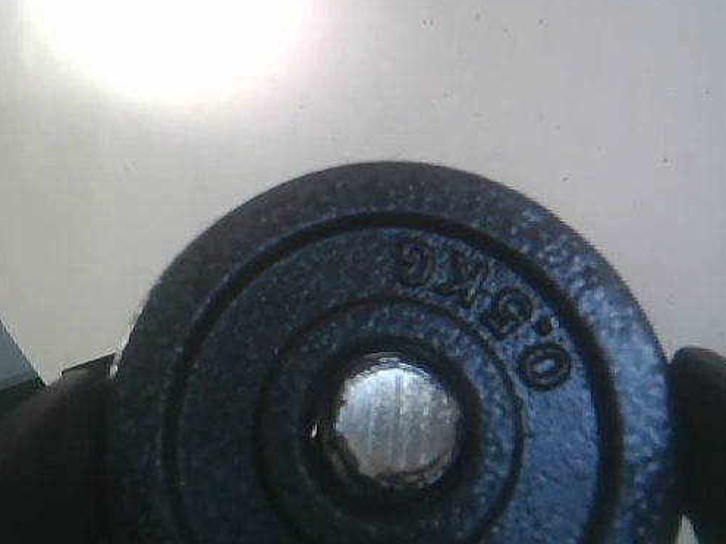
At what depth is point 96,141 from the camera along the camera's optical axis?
0.555 meters

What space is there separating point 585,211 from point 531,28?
6.1 centimetres

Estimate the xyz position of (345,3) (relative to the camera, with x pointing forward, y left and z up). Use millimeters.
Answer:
(299, 7, 111)

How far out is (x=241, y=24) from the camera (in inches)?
14.34

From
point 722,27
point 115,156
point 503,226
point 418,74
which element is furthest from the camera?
point 115,156

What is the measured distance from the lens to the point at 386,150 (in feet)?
0.964

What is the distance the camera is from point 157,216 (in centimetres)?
48.8

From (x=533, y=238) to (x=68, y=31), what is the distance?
56.0 centimetres

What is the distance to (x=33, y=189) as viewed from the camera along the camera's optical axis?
0.713 meters

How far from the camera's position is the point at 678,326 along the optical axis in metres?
0.207

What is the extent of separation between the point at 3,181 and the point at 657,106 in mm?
769

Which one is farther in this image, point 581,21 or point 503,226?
point 581,21

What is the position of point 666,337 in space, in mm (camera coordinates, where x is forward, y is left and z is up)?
(210, -88, -19)

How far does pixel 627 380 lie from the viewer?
0.305ft

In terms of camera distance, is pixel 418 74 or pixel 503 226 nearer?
pixel 503 226

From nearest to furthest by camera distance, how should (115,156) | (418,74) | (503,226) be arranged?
(503,226), (418,74), (115,156)

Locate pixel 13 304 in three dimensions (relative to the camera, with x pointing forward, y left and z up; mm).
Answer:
(864, 411, -38)

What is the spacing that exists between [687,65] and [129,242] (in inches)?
16.92

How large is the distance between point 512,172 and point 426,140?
4.4 centimetres

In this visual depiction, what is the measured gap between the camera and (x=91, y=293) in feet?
2.052

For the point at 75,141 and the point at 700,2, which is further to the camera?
the point at 75,141

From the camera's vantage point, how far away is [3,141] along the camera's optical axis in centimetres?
77.5

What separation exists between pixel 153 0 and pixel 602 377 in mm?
419
